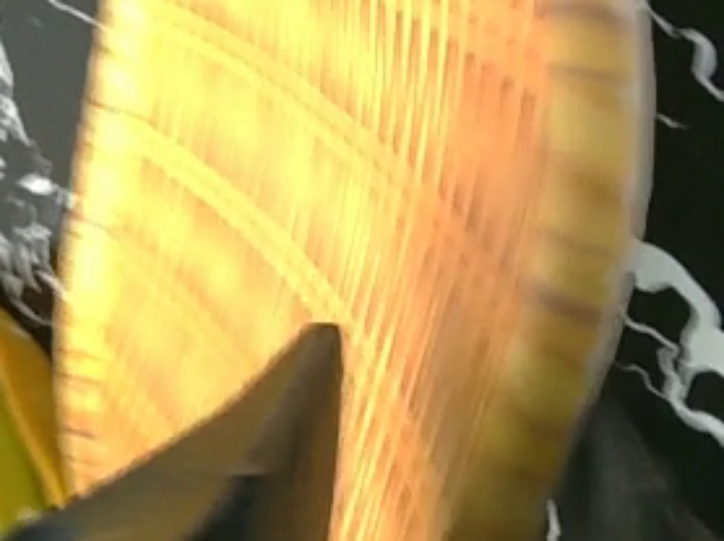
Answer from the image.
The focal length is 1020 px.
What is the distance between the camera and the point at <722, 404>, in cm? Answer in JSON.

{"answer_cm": 17.9}

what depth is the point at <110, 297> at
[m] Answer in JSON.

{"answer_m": 0.275}

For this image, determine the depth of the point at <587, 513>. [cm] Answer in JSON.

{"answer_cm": 10.2}

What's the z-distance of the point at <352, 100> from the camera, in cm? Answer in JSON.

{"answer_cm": 18.8}

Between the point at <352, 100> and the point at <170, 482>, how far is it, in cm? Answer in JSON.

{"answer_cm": 11.0}

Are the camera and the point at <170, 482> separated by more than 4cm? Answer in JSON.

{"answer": true}

